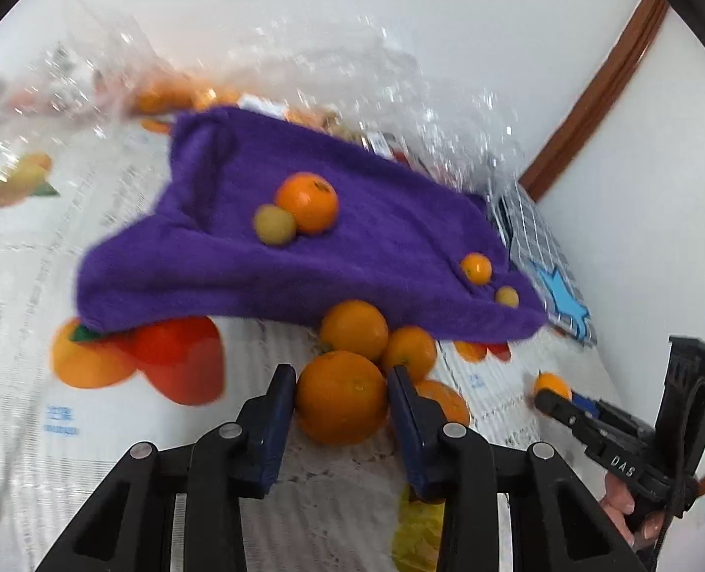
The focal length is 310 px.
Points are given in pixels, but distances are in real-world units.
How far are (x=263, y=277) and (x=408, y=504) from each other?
0.129m

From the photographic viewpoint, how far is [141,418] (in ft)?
0.288

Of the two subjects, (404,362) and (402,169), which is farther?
(402,169)

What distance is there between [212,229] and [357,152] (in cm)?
19.9

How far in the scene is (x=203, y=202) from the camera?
6.42 inches

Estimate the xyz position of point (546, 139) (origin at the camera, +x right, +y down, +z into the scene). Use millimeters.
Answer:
(476, -361, 570)

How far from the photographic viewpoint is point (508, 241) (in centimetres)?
38.7

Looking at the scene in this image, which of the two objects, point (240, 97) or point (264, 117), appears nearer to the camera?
point (264, 117)

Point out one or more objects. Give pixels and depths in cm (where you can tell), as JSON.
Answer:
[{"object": "large orange", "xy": [342, 394], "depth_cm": 10.1}, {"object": "purple towel", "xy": [326, 259]}]

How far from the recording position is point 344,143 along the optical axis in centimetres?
29.7

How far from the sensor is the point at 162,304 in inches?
4.57

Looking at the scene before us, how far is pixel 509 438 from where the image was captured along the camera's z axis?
177mm

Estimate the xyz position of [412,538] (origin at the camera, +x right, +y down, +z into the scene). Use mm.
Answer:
(29, 116, 102)

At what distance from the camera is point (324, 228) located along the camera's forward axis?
0.205 meters

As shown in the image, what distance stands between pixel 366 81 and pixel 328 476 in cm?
44.1

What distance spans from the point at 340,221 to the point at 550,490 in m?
0.225

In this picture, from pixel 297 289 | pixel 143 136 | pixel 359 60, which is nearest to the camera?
pixel 297 289

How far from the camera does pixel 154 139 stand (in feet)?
0.677
